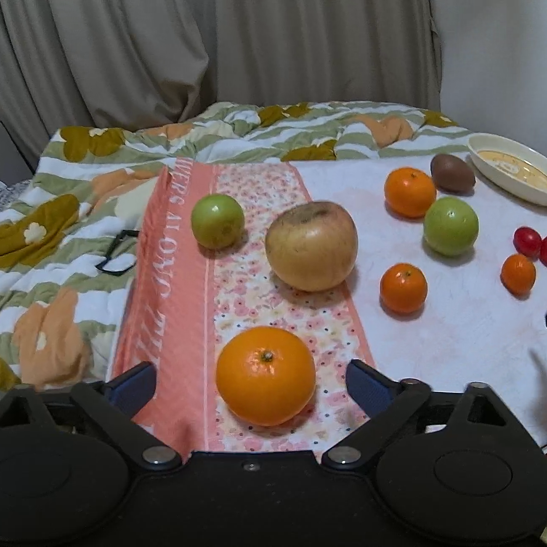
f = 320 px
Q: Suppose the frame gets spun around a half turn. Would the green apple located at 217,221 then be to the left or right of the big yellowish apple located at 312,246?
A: right
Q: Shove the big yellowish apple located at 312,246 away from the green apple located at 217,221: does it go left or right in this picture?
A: right
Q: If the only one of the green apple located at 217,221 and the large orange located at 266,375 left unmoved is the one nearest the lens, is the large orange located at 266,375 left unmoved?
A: yes
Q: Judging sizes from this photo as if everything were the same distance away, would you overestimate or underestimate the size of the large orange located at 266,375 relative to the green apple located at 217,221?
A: overestimate
